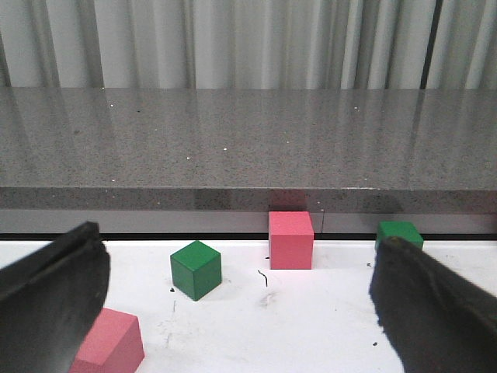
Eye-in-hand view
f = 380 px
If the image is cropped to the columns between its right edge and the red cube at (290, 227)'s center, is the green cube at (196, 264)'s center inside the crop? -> no
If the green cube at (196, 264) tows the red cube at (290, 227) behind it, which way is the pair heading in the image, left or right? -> left
